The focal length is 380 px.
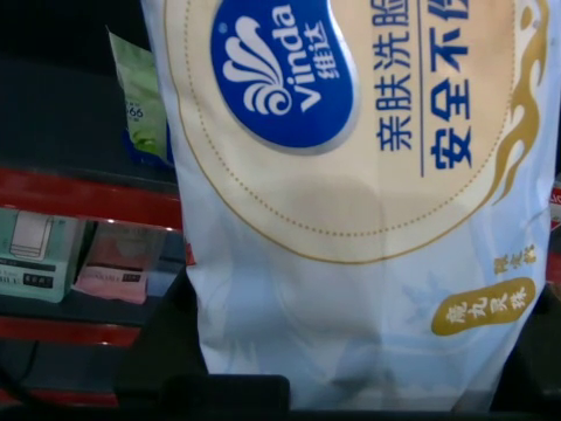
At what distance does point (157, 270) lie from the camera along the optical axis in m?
0.70

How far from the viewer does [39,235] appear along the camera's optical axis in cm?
66.1

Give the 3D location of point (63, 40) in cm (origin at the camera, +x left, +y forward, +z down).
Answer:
(23.3, 43.2, -18.4)

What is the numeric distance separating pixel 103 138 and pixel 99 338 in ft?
1.47

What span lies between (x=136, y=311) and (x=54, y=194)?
405mm

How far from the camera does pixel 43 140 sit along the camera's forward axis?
1.167 feet

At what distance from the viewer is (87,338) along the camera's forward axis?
68.1 cm

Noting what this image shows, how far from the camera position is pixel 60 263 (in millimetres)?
667

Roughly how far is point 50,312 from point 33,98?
421mm

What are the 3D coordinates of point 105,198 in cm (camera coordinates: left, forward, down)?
(14.8, 33.9, -1.0)

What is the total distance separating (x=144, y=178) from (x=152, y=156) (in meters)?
0.02

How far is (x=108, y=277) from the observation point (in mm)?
690

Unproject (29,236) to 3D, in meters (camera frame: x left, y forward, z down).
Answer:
(0.408, 0.659, 0.043)

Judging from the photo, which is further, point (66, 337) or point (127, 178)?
point (66, 337)

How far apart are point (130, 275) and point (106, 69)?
0.39m

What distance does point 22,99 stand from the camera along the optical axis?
1.256ft

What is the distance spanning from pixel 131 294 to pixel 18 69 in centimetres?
40.0

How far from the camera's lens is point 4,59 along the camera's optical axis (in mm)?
411

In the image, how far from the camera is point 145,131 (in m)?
0.30

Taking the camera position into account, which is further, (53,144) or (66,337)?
(66,337)
